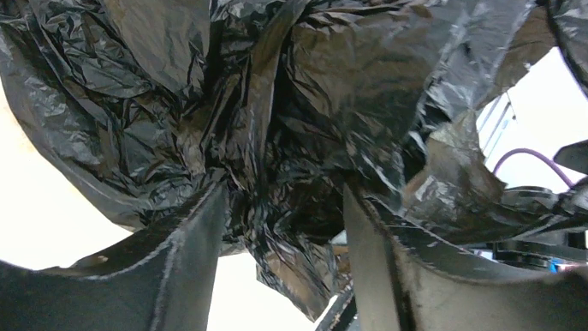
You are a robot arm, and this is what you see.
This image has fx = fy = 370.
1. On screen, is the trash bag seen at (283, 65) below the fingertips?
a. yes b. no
b
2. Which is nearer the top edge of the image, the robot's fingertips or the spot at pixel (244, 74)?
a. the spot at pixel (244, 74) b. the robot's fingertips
a
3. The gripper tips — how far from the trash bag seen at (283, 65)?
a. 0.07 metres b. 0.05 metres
b
